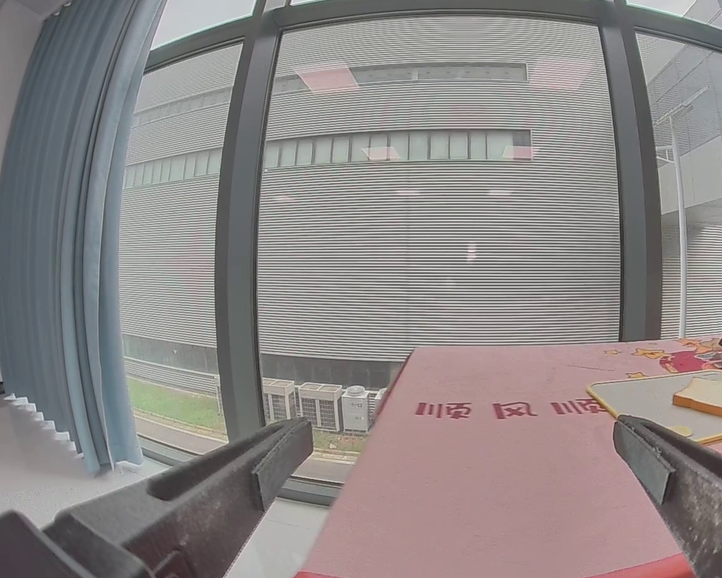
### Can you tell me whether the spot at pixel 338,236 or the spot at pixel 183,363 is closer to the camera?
The spot at pixel 338,236 is the nearer one.

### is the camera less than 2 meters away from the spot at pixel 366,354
Yep

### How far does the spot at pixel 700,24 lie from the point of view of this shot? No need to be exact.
It's about 0.6 meters away.

